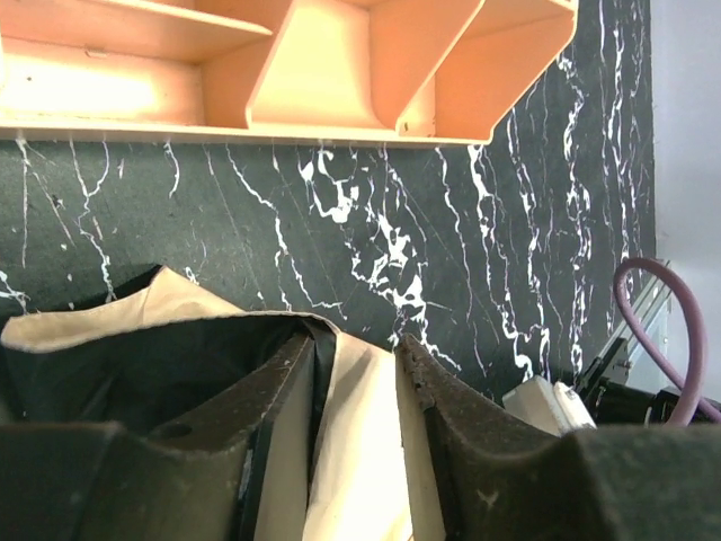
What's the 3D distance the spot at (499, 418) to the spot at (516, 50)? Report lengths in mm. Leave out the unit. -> 240
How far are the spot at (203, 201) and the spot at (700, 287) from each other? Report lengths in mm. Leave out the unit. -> 752
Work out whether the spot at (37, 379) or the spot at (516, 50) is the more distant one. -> spot at (516, 50)
